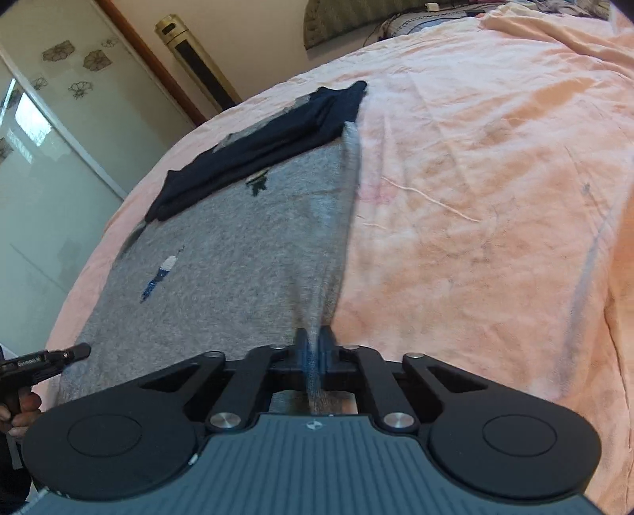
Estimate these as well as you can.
- Estimate the camera's range to the surface at column 299, row 56.
- From the look of it, the surface at column 299, row 56 is 1178 millimeters from the camera.
- Depth comparison between the surface at column 478, row 409 and the surface at column 236, row 348: which is farther?
- Comparing the surface at column 236, row 348 and the surface at column 478, row 409, the more distant object is the surface at column 236, row 348.
- The surface at column 549, row 198 and the surface at column 265, row 309: which is further from the camera?
- Looking at the surface at column 549, row 198 and the surface at column 265, row 309, the one further back is the surface at column 265, row 309.
- What's the camera's distance to the surface at column 411, row 135?
- The scene depth at the surface at column 411, row 135 is 232 millimeters.
- Compute the depth of the surface at column 258, row 246 in camera coordinates.
- The distance between the lens and the surface at column 258, row 246 is 242 millimeters.
